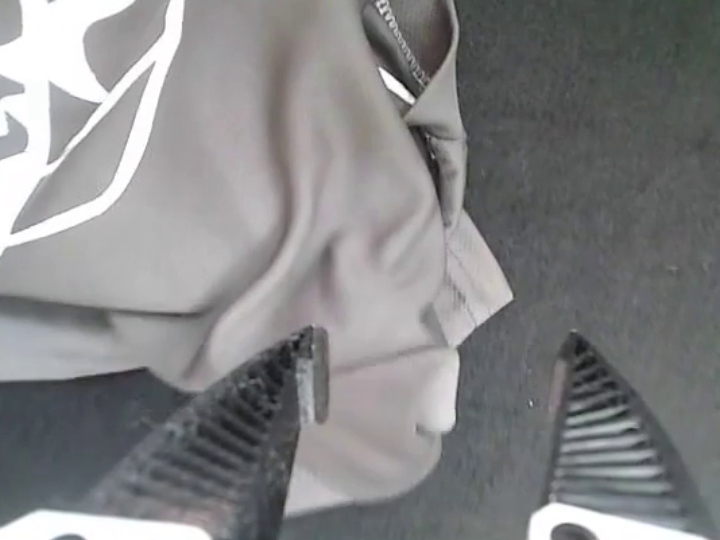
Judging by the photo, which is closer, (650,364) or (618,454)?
(618,454)

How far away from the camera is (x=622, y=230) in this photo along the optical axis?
231 mm

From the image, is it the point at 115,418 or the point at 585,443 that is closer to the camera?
the point at 585,443

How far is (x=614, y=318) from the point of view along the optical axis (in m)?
0.238

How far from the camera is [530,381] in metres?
0.242

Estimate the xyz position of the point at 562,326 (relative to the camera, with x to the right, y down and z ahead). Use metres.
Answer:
(0.078, 0.022, 0.238)

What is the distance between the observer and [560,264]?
0.232 metres

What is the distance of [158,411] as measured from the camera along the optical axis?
237 mm

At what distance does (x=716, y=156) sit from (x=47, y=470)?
11.01 inches

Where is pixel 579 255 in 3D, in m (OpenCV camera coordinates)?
(0.082, -0.006, 0.232)

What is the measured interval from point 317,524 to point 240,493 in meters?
0.179

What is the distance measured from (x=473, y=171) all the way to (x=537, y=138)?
0.025m

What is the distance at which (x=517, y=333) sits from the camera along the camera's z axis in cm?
23.7

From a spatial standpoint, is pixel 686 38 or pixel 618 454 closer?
pixel 618 454

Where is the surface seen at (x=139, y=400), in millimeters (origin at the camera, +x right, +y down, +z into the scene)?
(-85, 50, 236)

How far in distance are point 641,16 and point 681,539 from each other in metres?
0.191

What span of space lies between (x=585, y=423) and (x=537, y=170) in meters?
0.139

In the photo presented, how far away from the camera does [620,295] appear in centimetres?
23.6

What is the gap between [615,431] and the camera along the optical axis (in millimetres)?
100

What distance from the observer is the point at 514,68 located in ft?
0.704

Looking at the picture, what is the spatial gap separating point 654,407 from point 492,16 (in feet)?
0.534
